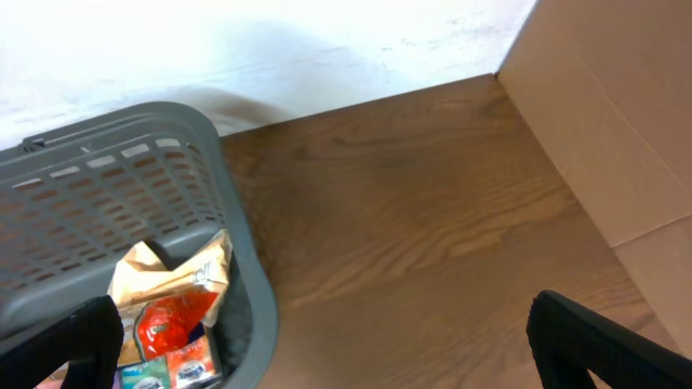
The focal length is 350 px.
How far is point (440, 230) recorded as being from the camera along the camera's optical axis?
0.61 meters

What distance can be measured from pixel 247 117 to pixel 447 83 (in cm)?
42.9

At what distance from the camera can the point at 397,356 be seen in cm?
52.1

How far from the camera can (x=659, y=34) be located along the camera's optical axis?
445 millimetres

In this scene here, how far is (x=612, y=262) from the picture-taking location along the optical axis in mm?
591

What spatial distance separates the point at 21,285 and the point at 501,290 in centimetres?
71.6

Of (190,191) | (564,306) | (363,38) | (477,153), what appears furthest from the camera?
(477,153)

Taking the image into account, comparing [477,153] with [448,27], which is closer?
[448,27]

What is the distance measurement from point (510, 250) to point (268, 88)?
19.81 inches

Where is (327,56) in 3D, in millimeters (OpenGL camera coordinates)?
(-26, 229, -588)

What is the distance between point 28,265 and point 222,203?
13.98 inches

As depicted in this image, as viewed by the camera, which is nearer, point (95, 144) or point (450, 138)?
point (95, 144)

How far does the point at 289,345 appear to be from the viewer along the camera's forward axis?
524mm

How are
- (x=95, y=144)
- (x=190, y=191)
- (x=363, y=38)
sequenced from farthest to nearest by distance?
1. (x=363, y=38)
2. (x=190, y=191)
3. (x=95, y=144)

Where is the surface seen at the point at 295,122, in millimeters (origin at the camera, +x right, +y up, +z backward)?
(-94, 141, -704)

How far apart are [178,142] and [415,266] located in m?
0.40

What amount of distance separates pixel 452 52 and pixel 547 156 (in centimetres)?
27.6

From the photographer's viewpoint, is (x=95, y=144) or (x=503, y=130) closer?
(x=95, y=144)

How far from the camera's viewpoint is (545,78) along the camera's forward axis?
640 millimetres

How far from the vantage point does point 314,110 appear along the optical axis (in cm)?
70.8

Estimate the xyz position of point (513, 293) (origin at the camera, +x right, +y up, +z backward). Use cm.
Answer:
(27.6, -16.3, -56.5)

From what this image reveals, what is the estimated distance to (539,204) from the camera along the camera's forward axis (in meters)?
0.64

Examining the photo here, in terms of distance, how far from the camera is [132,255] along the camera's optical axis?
0.50 meters
